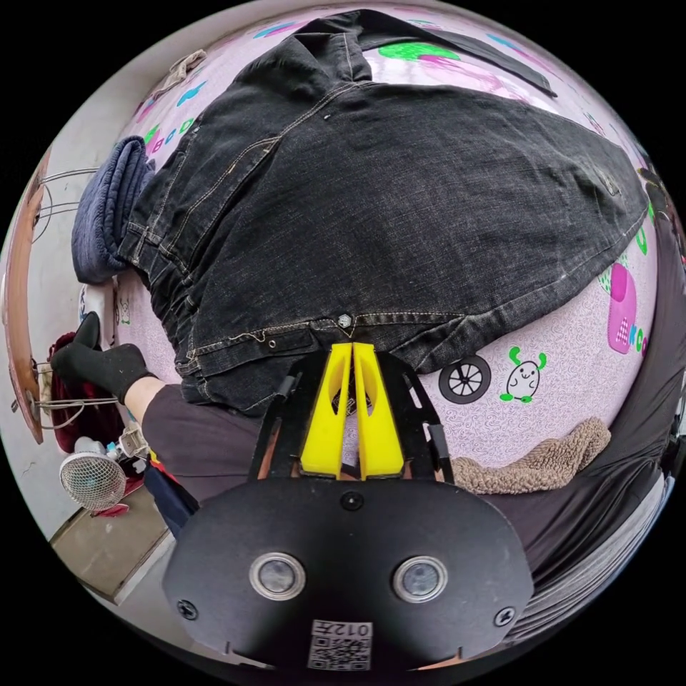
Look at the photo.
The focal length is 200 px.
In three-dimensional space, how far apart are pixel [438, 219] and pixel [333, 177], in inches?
3.4

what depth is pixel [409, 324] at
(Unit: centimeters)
13.8

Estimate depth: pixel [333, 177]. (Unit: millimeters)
122

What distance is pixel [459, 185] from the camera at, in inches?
4.3

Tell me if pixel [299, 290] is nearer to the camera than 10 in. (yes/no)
Yes

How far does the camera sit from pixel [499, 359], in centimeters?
14.4

